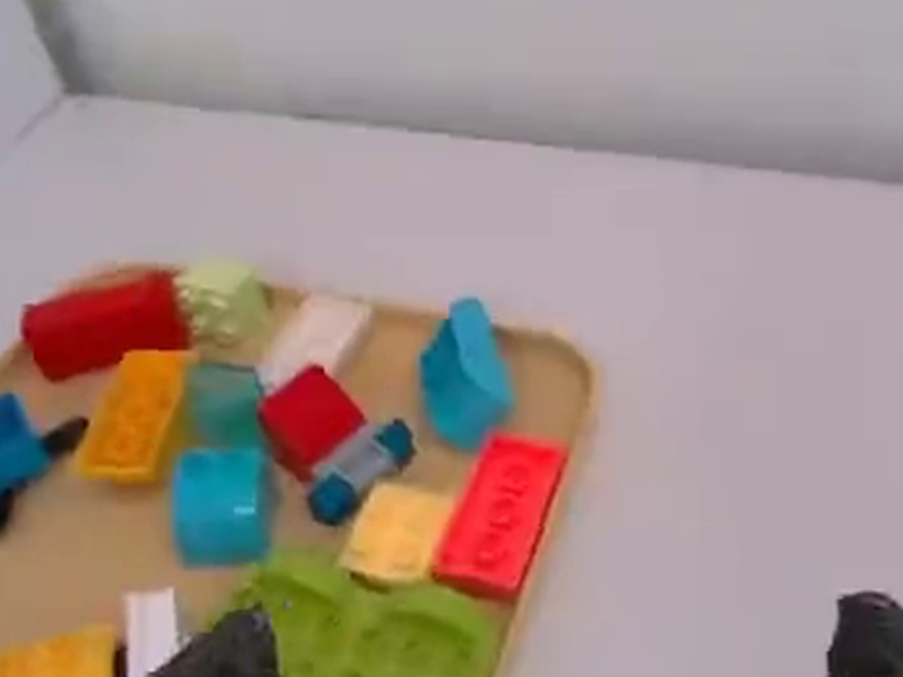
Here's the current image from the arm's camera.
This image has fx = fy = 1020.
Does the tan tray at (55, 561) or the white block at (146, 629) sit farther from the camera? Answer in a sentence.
From the camera's viewpoint, the farther of the tan tray at (55, 561) and the white block at (146, 629) is the tan tray.
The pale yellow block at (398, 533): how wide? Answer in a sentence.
The physical width of the pale yellow block at (398, 533) comes out to 32 millimeters.
